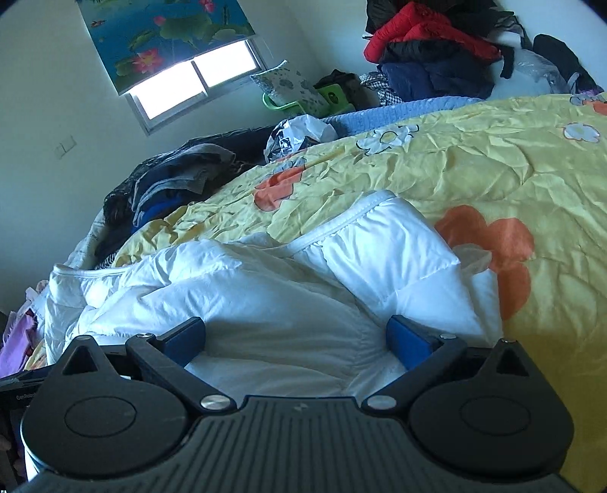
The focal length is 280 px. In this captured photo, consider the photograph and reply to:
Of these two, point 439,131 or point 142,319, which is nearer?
point 142,319

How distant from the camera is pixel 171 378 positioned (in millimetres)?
65

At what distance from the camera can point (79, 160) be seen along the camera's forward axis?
1407 mm

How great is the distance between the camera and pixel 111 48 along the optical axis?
4.160ft

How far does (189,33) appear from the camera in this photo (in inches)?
61.04

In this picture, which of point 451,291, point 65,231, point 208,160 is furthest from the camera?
point 65,231

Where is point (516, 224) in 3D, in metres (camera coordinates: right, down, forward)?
(0.147, -0.019, 0.150)

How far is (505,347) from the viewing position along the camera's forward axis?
72 mm

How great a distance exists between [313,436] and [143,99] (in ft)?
7.280

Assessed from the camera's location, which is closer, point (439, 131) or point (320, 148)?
point (439, 131)

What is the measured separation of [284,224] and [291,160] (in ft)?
0.742

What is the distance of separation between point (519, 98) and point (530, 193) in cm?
31.9

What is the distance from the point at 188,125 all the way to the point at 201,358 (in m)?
2.093

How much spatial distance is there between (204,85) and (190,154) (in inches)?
64.74

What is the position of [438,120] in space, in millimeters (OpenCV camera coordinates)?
(213, -206, 364)

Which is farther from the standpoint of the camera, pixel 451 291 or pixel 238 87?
pixel 238 87

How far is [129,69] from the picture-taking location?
4.634 ft

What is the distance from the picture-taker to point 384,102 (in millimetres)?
1224

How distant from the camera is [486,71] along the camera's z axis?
87.7 centimetres

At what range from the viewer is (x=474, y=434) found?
4.1 cm

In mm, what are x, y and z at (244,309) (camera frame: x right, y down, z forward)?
(-25, 25, 121)

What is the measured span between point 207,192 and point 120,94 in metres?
1.676

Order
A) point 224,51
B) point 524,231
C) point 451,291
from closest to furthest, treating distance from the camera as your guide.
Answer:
point 451,291, point 524,231, point 224,51
